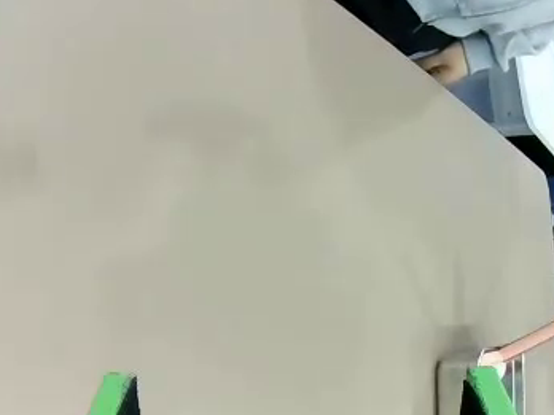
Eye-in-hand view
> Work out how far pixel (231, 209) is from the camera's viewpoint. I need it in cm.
About 40.8 cm from the camera.
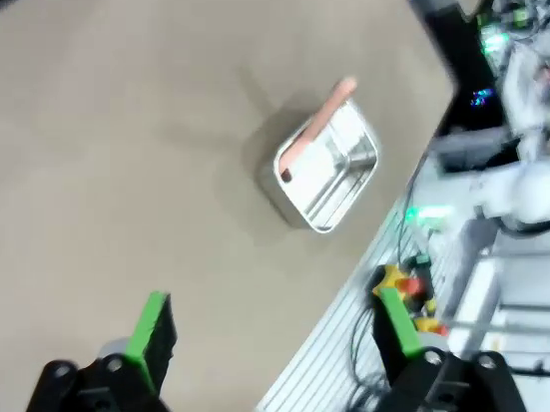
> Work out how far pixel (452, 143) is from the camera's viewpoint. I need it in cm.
About 204.5 cm from the camera.
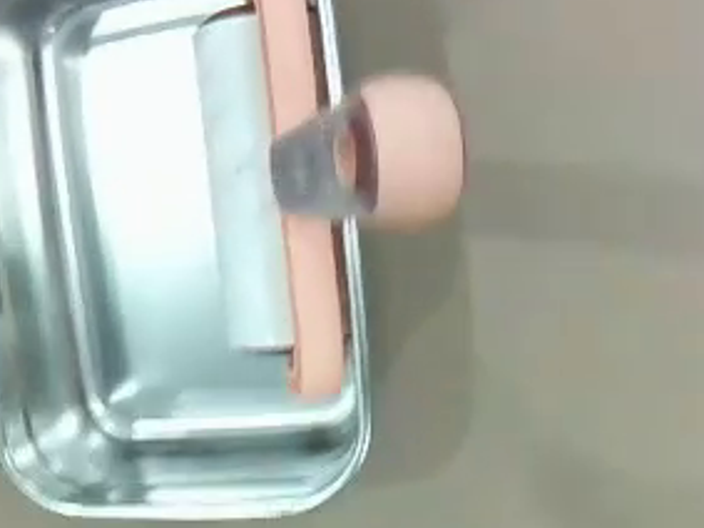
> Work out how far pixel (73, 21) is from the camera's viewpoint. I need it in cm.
About 31.2 cm from the camera.
